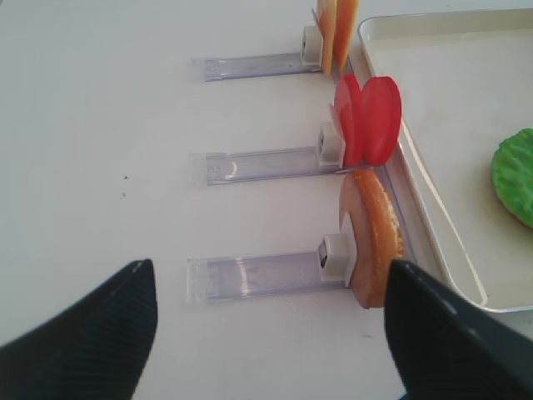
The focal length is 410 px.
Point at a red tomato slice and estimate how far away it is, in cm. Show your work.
Location: (380, 99)
Edge pixels: (381, 77), (381, 164)
Span in pixels = 164 − 77 = 87 px
Actual span ≈ 7.4 cm
Distance = focal length × actual span / span in pixels = 410 × 7.4 / 87 = 34.9 cm
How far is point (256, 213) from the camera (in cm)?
36.7
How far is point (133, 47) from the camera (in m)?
0.513
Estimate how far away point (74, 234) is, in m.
0.357
